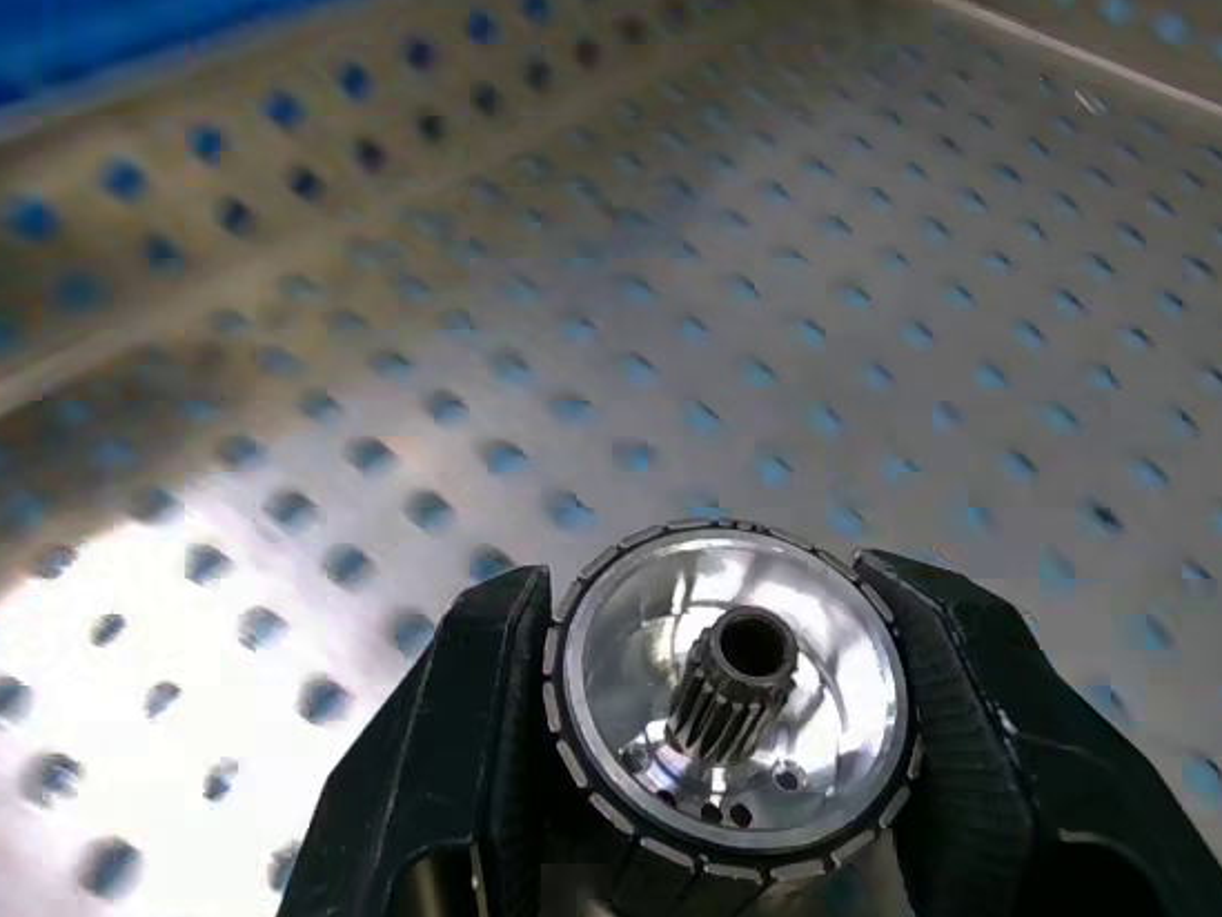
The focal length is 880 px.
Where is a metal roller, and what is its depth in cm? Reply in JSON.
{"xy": [728, 722], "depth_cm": 8.3}
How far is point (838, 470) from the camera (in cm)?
14.0
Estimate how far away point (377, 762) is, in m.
0.070
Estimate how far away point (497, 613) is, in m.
0.088
